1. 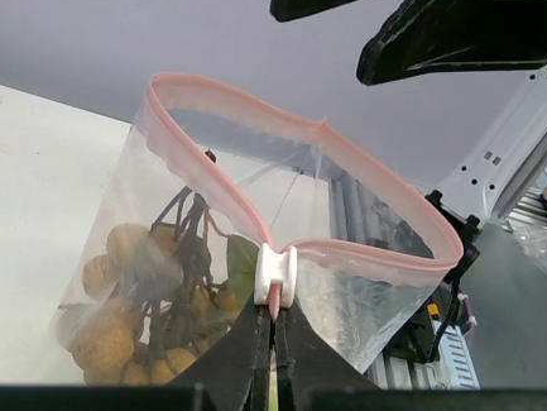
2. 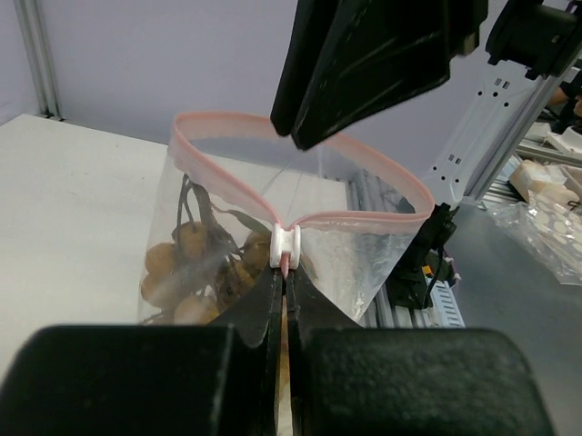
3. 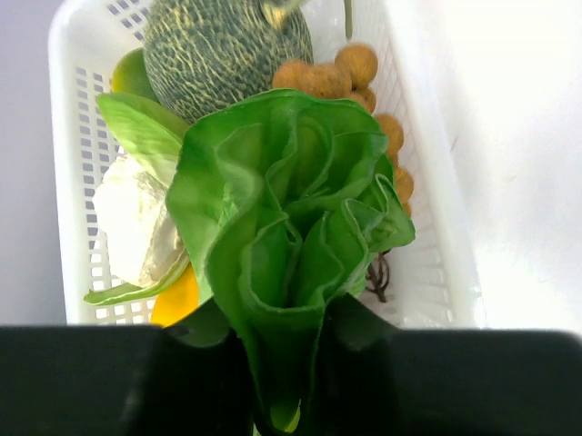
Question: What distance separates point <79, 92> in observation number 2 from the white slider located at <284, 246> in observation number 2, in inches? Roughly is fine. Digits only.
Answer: 34

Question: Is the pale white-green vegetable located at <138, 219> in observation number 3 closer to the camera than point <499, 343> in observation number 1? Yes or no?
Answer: Yes.

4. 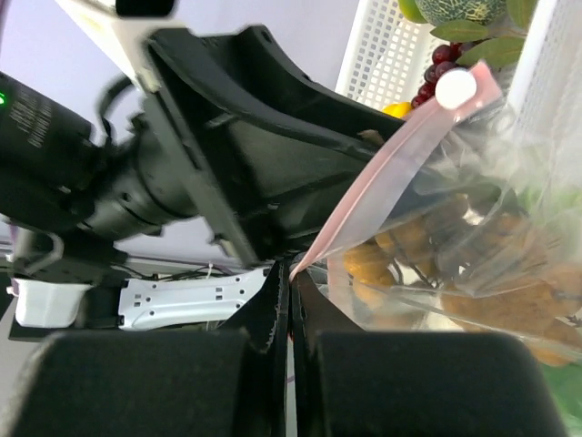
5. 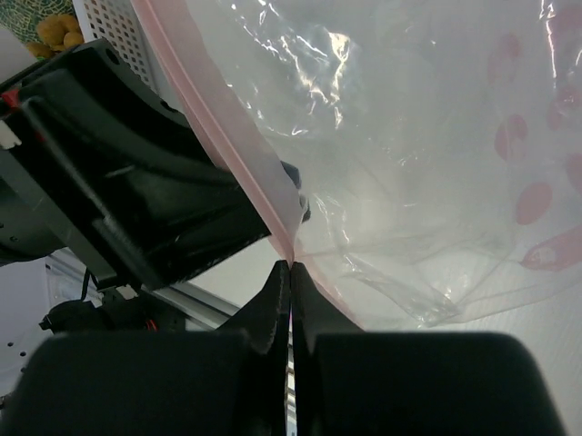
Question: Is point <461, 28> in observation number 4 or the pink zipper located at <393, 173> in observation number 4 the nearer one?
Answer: pink zipper located at <393, 173> in observation number 4

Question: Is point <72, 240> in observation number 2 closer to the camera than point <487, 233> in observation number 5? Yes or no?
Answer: No.

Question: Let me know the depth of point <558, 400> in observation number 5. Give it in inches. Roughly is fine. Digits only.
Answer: 12

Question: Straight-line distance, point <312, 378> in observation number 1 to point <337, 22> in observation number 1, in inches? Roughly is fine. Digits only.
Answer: 28

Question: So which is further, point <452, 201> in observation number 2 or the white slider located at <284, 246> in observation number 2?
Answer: point <452, 201> in observation number 2

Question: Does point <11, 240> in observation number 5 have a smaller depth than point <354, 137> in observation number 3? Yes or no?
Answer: No.

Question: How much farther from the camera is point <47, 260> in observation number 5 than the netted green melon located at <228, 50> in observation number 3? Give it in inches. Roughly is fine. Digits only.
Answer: 21

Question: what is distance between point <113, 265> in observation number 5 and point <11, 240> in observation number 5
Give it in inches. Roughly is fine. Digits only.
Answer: 2

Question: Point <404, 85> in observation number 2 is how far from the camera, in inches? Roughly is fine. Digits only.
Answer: 7

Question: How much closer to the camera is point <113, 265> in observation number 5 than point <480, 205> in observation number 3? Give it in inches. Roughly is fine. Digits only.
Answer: 4

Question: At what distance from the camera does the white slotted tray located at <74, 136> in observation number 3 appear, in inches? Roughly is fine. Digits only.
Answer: 11

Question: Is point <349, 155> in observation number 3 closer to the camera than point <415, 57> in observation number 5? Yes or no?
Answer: Yes.

